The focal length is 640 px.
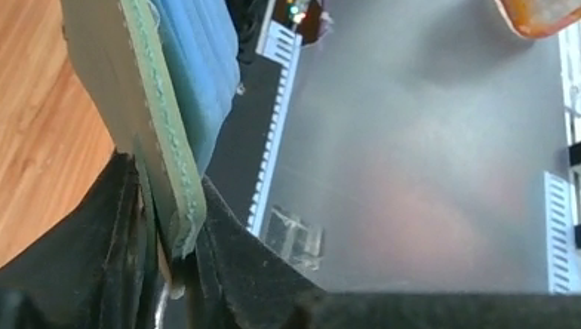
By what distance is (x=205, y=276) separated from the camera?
0.088m

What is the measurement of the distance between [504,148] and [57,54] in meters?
0.523

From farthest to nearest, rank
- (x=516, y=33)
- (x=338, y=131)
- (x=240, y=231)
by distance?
(x=516, y=33) → (x=338, y=131) → (x=240, y=231)

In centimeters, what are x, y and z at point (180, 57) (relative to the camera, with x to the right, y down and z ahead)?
(-2.0, -2.0, 11.6)

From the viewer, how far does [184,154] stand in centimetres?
11.4

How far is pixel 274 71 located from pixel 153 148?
20.86 inches

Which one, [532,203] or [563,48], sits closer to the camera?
[532,203]

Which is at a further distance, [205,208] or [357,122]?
[357,122]

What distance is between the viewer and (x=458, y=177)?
73.0 centimetres

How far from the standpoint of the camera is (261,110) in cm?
61.0

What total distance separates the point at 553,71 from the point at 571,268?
278 millimetres

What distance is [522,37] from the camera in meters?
0.903

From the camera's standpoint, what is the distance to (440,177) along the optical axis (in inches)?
28.13

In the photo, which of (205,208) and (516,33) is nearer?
(205,208)

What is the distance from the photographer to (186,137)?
0.375ft

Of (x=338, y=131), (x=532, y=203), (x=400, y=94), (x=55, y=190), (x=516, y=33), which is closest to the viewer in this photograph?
(x=55, y=190)

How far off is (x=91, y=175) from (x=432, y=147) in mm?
384

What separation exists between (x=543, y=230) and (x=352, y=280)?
28.0 centimetres

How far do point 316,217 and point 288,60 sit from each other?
16.3 cm

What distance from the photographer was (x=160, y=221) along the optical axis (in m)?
0.123

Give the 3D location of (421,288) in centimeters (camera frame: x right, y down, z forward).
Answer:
(11.7, 11.3, 64.1)

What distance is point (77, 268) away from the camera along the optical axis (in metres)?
0.086

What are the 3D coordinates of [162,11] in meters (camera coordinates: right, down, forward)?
(-0.023, -0.028, 0.112)
